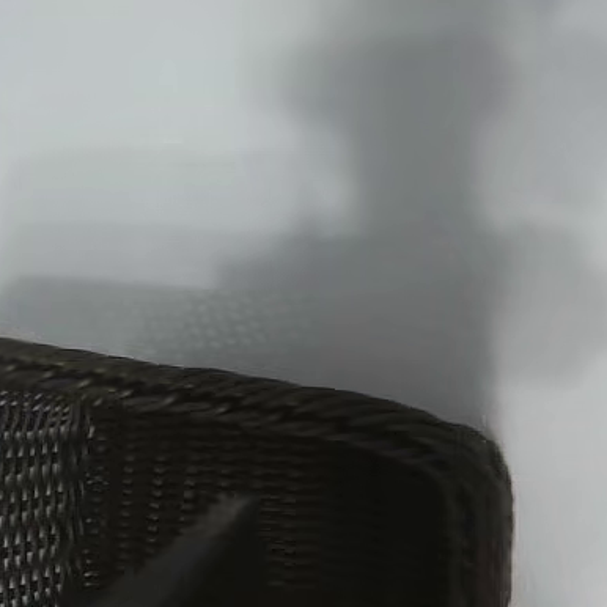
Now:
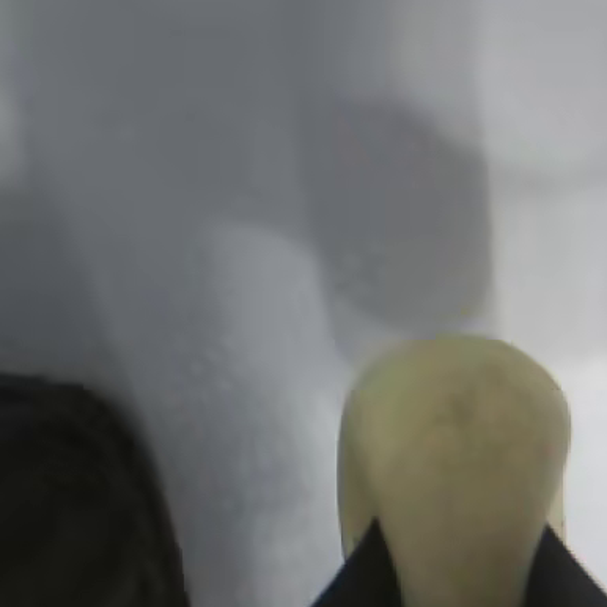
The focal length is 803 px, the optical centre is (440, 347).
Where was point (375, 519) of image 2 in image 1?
on the gripper
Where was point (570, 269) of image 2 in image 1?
out of view
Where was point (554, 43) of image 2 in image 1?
out of view
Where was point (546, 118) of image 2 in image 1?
out of view
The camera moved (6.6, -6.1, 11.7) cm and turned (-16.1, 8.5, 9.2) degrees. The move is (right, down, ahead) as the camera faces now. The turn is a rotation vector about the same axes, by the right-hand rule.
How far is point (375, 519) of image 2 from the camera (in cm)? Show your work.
Match in image 1: it moves with the camera, so can't triangulate
Depth by eye: about 10.7 cm
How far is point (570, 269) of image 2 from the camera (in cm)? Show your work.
Match in image 1: out of view, so can't triangulate
Depth by eye: about 18.4 cm
